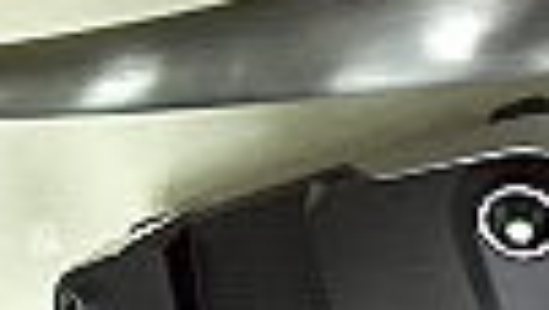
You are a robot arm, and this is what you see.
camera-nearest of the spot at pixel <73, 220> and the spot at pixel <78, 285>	spot at pixel <78, 285>
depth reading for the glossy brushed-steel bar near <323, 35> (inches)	10
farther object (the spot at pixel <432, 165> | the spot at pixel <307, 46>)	spot at pixel <432, 165>
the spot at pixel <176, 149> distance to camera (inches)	36
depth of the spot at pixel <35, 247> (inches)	44
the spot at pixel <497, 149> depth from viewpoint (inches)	16
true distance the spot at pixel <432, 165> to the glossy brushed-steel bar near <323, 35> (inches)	9
